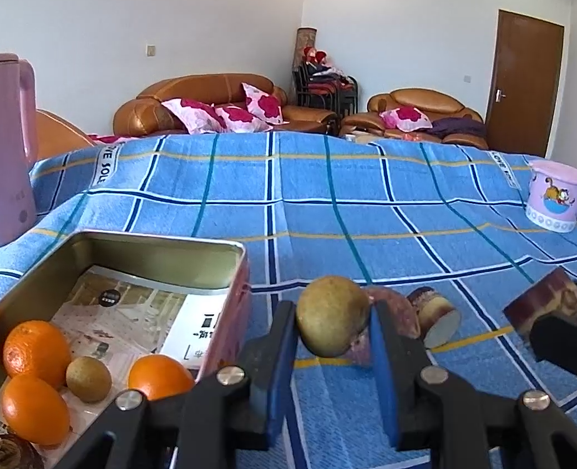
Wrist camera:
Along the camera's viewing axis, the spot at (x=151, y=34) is 2.25 m out.
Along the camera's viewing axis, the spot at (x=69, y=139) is 0.95 m out.
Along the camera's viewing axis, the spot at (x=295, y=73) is 3.92 m out.
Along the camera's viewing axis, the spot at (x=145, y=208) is 0.36 m out.
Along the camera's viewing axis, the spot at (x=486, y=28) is 3.04 m out.
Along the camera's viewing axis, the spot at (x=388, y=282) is 0.27 m out.
